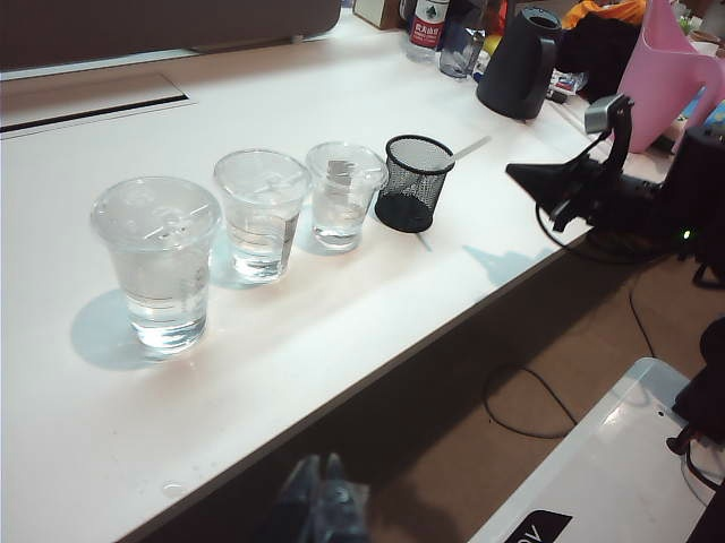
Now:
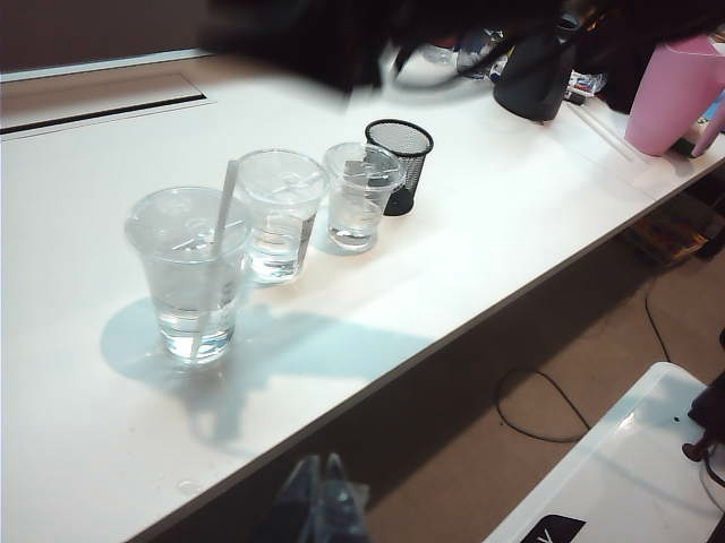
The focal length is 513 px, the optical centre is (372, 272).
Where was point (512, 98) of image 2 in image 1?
[495, 98]
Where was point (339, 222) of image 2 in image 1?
[322, 222]
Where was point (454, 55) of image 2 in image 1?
[437, 55]
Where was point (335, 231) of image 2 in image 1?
[319, 231]
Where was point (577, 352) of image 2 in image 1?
[563, 348]
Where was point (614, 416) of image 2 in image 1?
[600, 412]
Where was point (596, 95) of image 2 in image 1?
[577, 94]
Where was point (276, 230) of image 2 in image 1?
[260, 230]
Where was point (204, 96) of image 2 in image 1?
[186, 97]
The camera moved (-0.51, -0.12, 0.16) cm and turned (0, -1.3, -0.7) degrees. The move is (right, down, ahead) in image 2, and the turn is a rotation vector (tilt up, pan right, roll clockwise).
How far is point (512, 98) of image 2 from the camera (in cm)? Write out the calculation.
In image 1: (495, 98)
Lens distortion: small
Without the rotation = (495, 98) rotated by (0, 1.3, 0.7) degrees = (510, 99)
Disparity in x = 510 - 512 = -2 px, too small to triangulate
Depth by eye ~ 102.2 cm
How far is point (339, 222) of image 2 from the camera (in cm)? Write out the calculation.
In image 1: (322, 222)
Lens distortion: small
Without the rotation = (322, 222) rotated by (0, 1.3, 0.7) degrees = (334, 222)
Disparity in x = 334 - 339 = -5 px, too small to triangulate
Depth by eye ~ 61.3 cm
